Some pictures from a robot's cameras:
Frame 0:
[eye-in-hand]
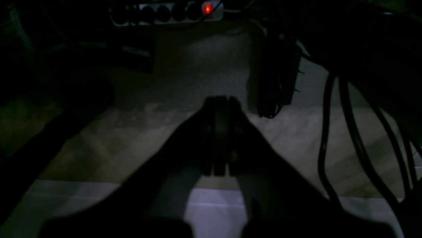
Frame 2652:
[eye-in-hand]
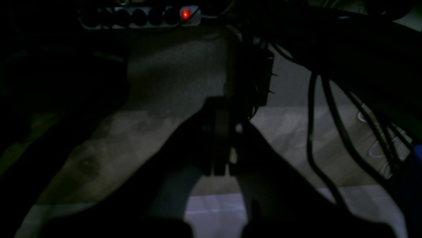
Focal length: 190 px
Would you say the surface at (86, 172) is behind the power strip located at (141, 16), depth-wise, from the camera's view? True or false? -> true
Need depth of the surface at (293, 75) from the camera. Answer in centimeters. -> I'd say 70.1 cm.
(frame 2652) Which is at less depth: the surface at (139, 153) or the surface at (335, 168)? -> Looks like the surface at (139, 153).
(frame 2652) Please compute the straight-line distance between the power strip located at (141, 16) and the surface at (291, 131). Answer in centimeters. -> Around 72.4 cm.
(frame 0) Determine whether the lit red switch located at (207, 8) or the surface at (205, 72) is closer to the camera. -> The lit red switch located at (207, 8) is closer to the camera.
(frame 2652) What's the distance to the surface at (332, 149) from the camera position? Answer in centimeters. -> It's about 91.8 cm away.
